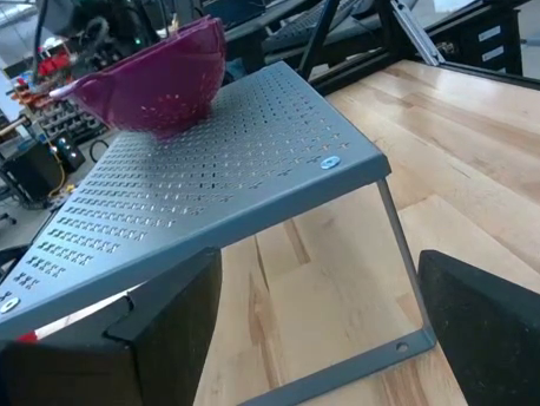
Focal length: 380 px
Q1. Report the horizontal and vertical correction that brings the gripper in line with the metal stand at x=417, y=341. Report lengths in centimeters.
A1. Right by 7.5 centimetres, then down by 11.7 centimetres.

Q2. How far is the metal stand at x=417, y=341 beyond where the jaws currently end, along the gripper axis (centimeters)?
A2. 10.3 centimetres.

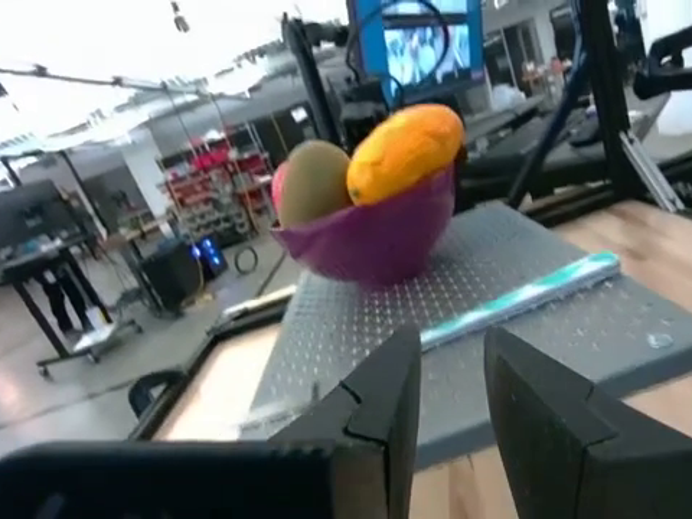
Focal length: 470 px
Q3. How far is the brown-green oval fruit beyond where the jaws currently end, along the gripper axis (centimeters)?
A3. 22.9 centimetres.

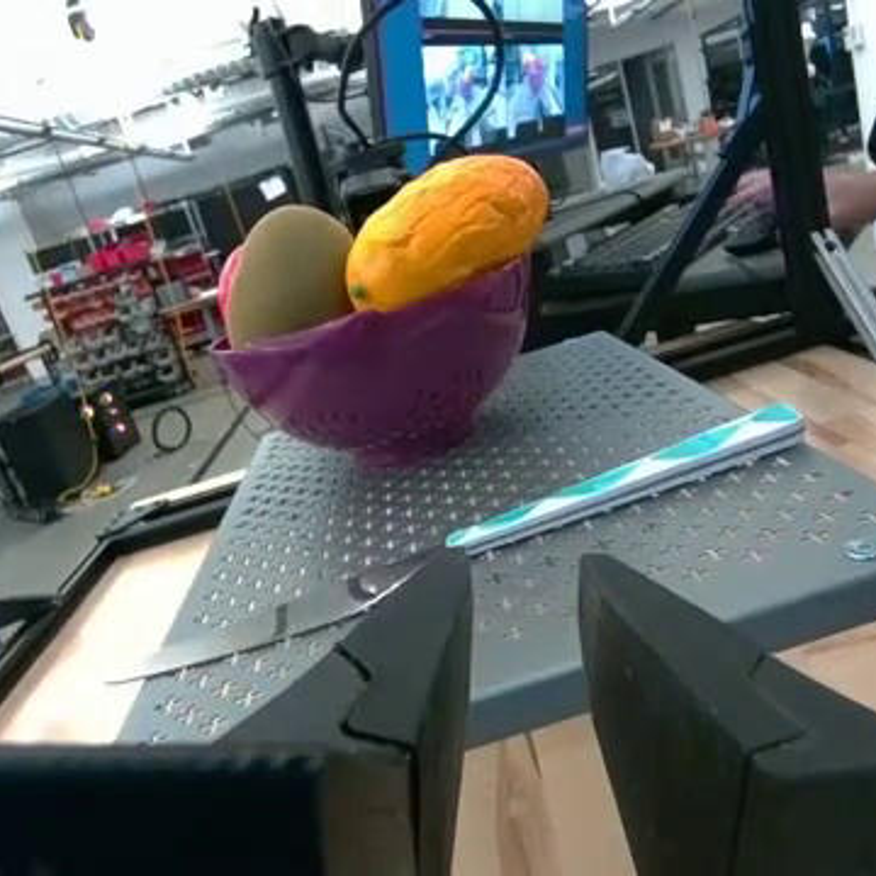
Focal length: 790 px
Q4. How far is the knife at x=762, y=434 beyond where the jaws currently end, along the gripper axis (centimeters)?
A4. 13.8 centimetres.

